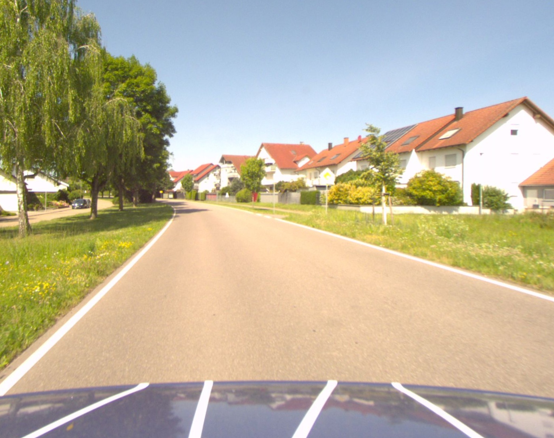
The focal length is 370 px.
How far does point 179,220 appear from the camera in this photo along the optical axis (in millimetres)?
23506

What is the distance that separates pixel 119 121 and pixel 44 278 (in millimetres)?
13150

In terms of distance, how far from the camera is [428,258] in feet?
31.6

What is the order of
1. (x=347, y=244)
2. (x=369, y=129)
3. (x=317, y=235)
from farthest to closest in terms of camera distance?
(x=369, y=129) > (x=317, y=235) > (x=347, y=244)

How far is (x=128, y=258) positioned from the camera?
9165 mm

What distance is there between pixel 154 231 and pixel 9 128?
762 centimetres

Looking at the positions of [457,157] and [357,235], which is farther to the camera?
[457,157]

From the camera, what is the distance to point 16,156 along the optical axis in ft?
46.9

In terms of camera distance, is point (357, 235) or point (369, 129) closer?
point (357, 235)

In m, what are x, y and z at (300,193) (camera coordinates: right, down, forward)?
(2.24, -2.98, 44.17)

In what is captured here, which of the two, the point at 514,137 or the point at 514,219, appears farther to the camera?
the point at 514,137

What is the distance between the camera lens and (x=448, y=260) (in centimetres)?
956

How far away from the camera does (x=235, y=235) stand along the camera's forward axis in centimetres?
1456

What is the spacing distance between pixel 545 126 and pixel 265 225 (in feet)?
112

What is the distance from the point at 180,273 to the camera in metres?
7.65

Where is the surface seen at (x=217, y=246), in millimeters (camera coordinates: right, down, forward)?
(-2007, 874, 11657)

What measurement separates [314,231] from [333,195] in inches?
764

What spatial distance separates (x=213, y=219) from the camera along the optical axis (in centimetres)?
2407

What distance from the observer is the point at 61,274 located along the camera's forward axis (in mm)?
7048

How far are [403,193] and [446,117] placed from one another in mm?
12382

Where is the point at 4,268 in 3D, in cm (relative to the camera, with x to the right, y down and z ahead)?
(-615, 114, 730)

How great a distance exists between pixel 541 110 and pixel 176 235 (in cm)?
3814

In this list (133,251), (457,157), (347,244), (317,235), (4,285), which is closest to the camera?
(4,285)
